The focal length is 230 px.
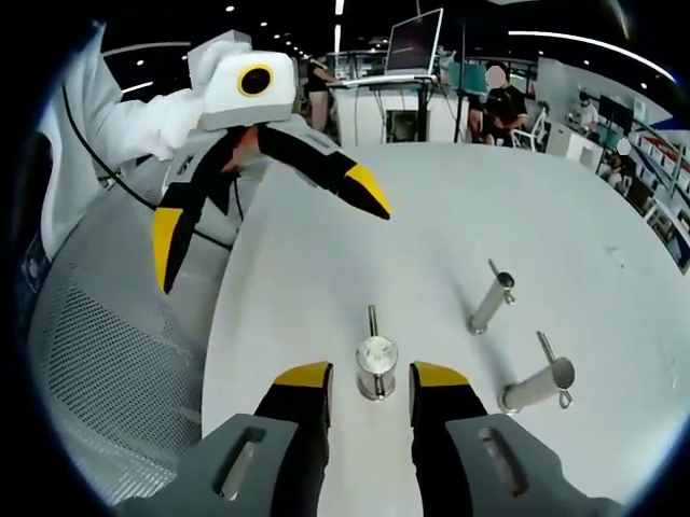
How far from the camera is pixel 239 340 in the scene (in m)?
0.174

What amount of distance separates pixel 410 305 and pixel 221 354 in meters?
0.175

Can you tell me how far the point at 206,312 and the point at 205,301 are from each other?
14 millimetres

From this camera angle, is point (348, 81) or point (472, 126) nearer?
point (348, 81)

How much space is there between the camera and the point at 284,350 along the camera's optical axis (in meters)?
0.169

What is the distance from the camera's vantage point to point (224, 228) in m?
0.272

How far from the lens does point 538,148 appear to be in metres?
2.214

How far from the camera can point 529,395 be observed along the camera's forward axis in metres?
0.093

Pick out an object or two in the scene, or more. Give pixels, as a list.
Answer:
- thin wire cotter pin (371,320)

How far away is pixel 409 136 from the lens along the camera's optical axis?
222.9 cm

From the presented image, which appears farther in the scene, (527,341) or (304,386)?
(527,341)

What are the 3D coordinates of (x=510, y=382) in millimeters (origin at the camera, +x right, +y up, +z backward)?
(118, -94, -131)

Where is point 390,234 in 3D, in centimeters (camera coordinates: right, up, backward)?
(3.6, 3.3, -25.9)

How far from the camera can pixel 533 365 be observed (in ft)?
0.445

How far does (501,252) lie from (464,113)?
2044 millimetres

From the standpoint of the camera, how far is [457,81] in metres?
1.221

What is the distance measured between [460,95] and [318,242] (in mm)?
1840

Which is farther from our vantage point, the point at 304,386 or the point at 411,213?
the point at 411,213
